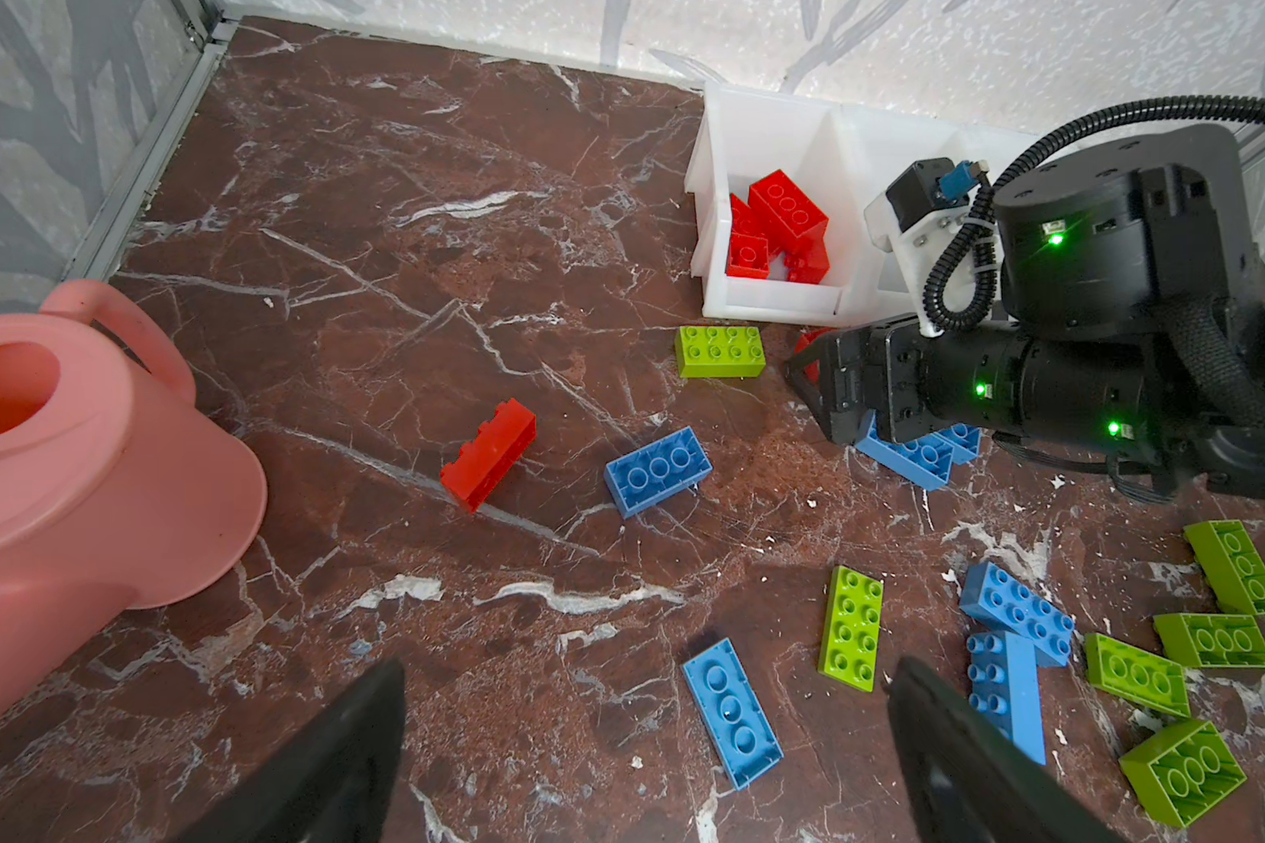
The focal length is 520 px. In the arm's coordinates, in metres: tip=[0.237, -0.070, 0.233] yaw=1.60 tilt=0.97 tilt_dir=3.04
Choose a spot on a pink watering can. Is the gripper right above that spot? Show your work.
Pink watering can: pixel (92, 500)
Spot straight below the gripper: (570, 695)
Offset right in the picture ≈ -0.188 m
Offset up in the picture ≈ 0.063 m
Picture right, in the arm's axes = (cos(yaw), sin(yaw)) = (cos(1.60), sin(1.60)) = (-0.029, 1.000)
Picture up, in the arm's axes = (-sin(yaw), cos(yaw)) = (-1.000, -0.029)
Move = offset right · picture right + offset up · picture up = -0.188 · (-0.029, 1.000) + 0.063 · (-1.000, -0.029) = (-0.058, -0.190) m
Target = tip + move = (0.237, -0.070) + (-0.058, -0.190) = (0.179, -0.260) m
Length of the move = √((-0.058)² + (-0.190)²) = 0.199 m
Lined up (within 0.02 m)? 0.199 ≥ 0.02, so no
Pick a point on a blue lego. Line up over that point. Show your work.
Blue lego: pixel (998, 599)
Spot straight below the gripper: (570, 695)
Offset right in the picture ≈ 0.279 m
Offset up in the picture ≈ 0.049 m
Picture right, in the arm's axes = (cos(yaw), sin(yaw)) = (cos(1.60), sin(1.60)) = (-0.029, 1.000)
Picture up, in the arm's axes = (-sin(yaw), cos(yaw)) = (-1.000, -0.029)
Move = offset right · picture right + offset up · picture up = 0.279 · (-0.029, 1.000) + 0.049 · (-1.000, -0.029) = (-0.057, 0.278) m
Target = tip + move = (0.237, -0.070) + (-0.057, 0.278) = (0.180, 0.208) m
Length of the move = √((-0.057)² + 0.278²) = 0.284 m
Lined up before the move (within 0.02 m)? 0.284 ≥ 0.02, so no
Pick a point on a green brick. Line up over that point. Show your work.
Green brick: pixel (1181, 770)
Spot straight below the gripper: (570, 695)
Offset right in the picture ≈ 0.375 m
Offset up in the picture ≈ -0.044 m
Picture right, in the arm's axes = (cos(yaw), sin(yaw)) = (cos(1.60), sin(1.60)) = (-0.029, 1.000)
Picture up, in the arm's axes = (-sin(yaw), cos(yaw)) = (-1.000, -0.029)
Move = offset right · picture right + offset up · picture up = 0.375 · (-0.029, 1.000) + (-0.044) · (-1.000, -0.029) = (0.033, 0.376) m
Target = tip + move = (0.237, -0.070) + (0.033, 0.376) = (0.270, 0.306) m
Length of the move = √(0.033² + 0.376²) = 0.377 m
Lined up before the move (within 0.02 m)? 0.377 ≥ 0.02, so no
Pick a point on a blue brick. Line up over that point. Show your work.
Blue brick: pixel (728, 703)
Spot straight below the gripper: (570, 695)
Offset right in the picture ≈ 0.091 m
Offset up in the picture ≈ -0.006 m
Picture right, in the arm's axes = (cos(yaw), sin(yaw)) = (cos(1.60), sin(1.60)) = (-0.029, 1.000)
Picture up, in the arm's axes = (-sin(yaw), cos(yaw)) = (-1.000, -0.029)
Move = offset right · picture right + offset up · picture up = 0.091 · (-0.029, 1.000) + (-0.006) · (-1.000, -0.029) = (0.003, 0.091) m
Target = tip + move = (0.237, -0.070) + (0.003, 0.091) = (0.240, 0.021) m
Length of the move = √(0.003² + 0.091²) = 0.091 m
Lined up before the move (within 0.02 m)? 0.091 ≥ 0.02, so no
